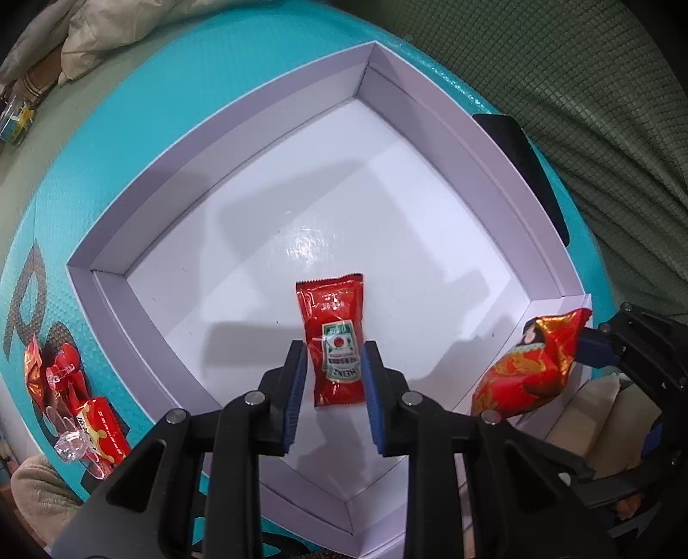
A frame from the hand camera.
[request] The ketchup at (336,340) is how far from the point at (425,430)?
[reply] ~73 mm.
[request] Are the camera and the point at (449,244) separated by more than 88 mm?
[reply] Yep.
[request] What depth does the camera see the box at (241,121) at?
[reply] ~116 mm.
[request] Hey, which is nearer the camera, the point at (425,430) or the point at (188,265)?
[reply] The point at (425,430).
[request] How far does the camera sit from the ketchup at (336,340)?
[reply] ~130 mm.
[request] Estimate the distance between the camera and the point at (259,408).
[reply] ~72 mm.
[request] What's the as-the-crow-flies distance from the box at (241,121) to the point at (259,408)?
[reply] ~132 mm.
